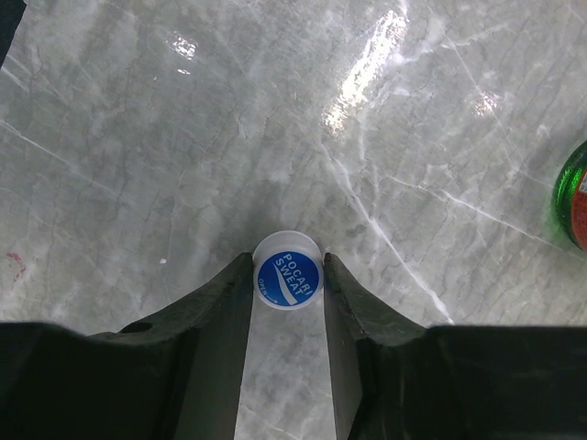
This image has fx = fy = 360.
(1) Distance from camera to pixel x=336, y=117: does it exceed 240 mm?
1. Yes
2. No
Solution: 2. No
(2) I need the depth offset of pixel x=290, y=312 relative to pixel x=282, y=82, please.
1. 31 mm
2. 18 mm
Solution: 1. 31 mm
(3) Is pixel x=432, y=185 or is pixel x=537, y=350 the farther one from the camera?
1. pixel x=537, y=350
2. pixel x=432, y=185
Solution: 2. pixel x=432, y=185
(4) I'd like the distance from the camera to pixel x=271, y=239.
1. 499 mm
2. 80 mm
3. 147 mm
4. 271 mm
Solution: 3. 147 mm
